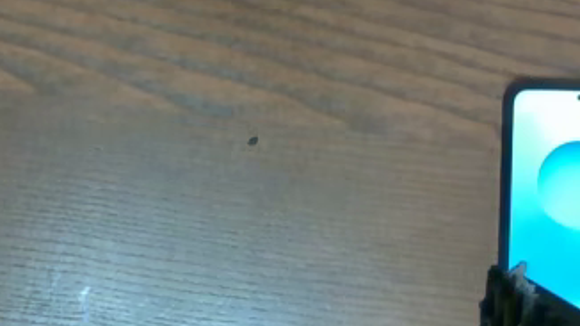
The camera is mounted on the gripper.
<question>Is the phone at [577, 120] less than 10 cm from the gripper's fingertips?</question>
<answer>No</answer>
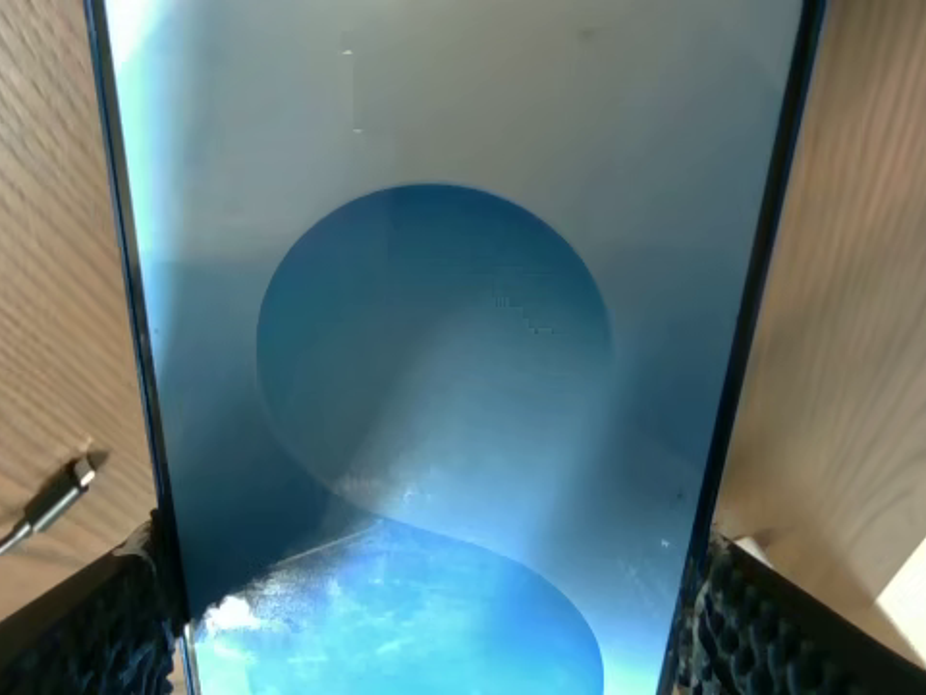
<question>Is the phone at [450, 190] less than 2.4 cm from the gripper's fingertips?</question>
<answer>No</answer>
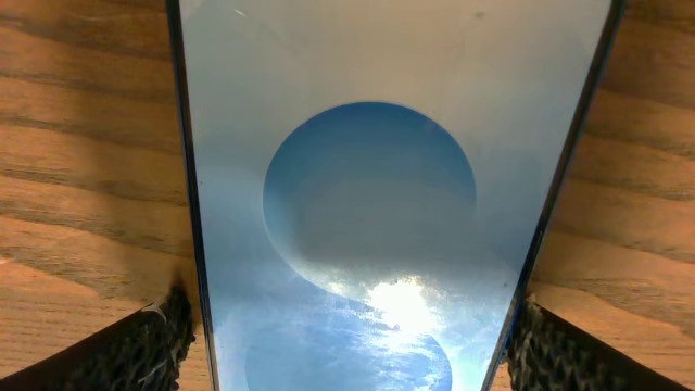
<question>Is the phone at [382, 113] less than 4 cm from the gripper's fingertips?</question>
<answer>No</answer>
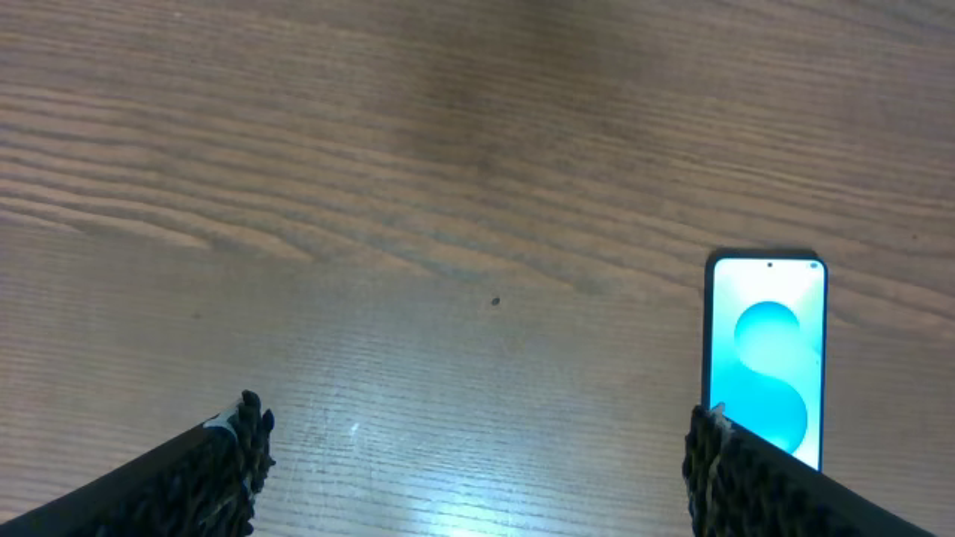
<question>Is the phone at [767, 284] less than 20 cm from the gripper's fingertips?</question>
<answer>No</answer>
